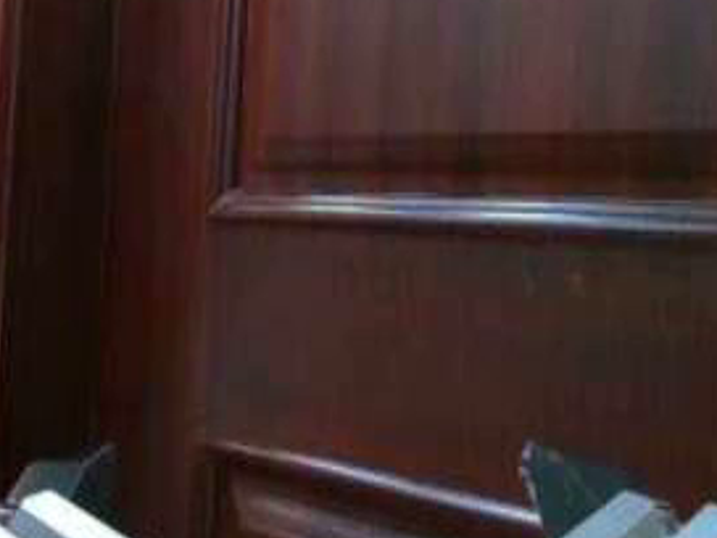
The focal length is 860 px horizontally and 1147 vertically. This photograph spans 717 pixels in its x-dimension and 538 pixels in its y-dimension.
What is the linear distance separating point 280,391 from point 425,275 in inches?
5.13

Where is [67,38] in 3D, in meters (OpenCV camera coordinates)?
(-0.240, -0.142, 0.678)

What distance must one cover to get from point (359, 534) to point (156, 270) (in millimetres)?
233

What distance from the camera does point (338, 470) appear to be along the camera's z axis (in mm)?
590

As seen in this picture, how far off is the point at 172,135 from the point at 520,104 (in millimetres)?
290

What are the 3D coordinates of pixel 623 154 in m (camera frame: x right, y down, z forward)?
(0.151, -0.051, 0.506)

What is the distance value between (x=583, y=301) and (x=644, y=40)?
0.386 feet

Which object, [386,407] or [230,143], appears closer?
[386,407]

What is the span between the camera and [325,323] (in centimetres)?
60.4

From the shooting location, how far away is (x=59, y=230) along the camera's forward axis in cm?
68.1

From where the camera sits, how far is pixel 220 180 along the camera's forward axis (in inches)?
25.91

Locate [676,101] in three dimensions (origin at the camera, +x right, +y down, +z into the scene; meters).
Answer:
(0.176, -0.071, 0.492)

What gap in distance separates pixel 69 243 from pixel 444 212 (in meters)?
0.320

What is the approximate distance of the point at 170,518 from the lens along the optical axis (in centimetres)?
66.7

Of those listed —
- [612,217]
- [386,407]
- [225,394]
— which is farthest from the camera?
[225,394]

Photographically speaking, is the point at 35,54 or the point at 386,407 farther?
the point at 35,54

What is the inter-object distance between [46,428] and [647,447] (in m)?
0.448

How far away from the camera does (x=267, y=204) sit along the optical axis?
631mm

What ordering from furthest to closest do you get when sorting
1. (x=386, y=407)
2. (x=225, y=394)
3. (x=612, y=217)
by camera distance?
(x=225, y=394) > (x=386, y=407) > (x=612, y=217)

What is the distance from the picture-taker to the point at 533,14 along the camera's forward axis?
53.6cm

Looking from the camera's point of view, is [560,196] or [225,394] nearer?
[560,196]

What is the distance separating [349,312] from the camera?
596mm

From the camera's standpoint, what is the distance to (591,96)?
1.693ft
